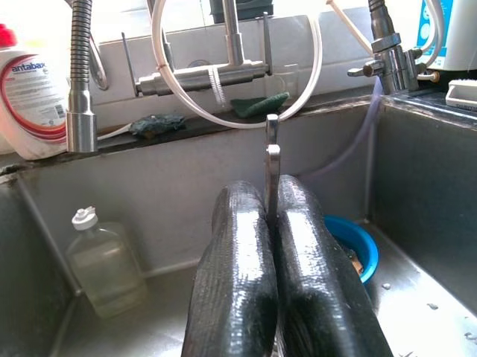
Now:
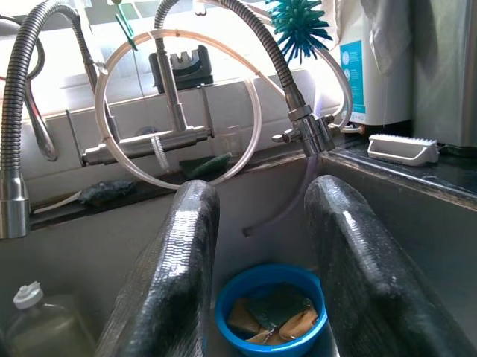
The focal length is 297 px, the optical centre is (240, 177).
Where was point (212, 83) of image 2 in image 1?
[272, 15]
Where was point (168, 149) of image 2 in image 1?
[224, 83]
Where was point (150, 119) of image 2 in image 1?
[203, 51]
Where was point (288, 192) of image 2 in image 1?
[341, 141]
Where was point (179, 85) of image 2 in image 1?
[238, 13]
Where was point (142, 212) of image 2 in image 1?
[193, 148]
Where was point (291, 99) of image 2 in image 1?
[378, 25]
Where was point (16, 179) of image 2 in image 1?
[85, 92]
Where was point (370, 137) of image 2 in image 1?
[450, 82]
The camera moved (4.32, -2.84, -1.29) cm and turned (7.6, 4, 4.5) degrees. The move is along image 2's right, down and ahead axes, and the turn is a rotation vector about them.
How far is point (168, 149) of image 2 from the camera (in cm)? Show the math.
Same point in image 1: (224, 83)
Lens distortion: small
Without the rotation = (224, 83) rotated by (-7.6, -4, -4.5) degrees = (198, 127)
Parallax in x = 198 − 168 = 30 px
Pixels from centre = 198 − 240 = -42 px
Depth = (focal length × move right − pixels from centre × move ahead) ÷ parallax = (297 × 4.32 − (-42) × (-1.29)) ÷ 30 = (1283.04 − 54.18) ÷ 30 = 1228.86 ÷ 30 = 41.0 cm
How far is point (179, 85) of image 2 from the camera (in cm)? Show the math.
Same point in image 1: (238, 13)
Lens distortion: small
Without the rotation = (238, 13) rotated by (-7.6, -4, -4.5) degrees = (207, 62)
Parallax in x = 207 − 179 = 28 px
Pixels from centre = 207 − 240 = -33 px
Depth = (focal length × move right − pixels from centre × move ahead) ÷ parallax = (297 × 4.32 − (-33) × (-1.29)) ÷ 28 = (1283.04 − 42.57) ÷ 28 = 1240.47 ÷ 28 = 44.3 cm
